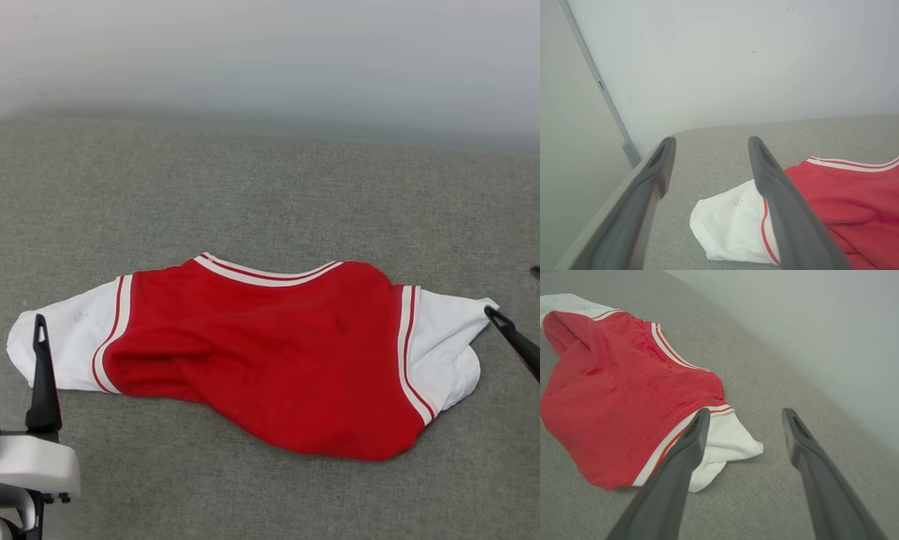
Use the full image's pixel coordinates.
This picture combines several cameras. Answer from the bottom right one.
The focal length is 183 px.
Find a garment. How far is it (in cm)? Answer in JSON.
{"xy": [617, 397], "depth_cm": 20.0}
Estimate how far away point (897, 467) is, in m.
0.325
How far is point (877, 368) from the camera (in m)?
0.430
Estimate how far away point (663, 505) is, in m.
0.060
